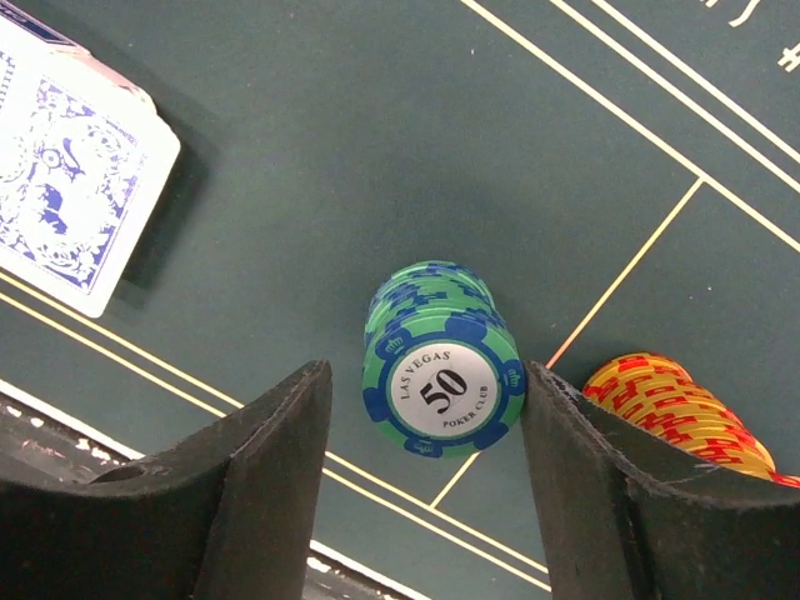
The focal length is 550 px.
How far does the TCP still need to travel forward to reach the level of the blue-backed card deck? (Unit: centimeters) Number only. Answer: 4.8
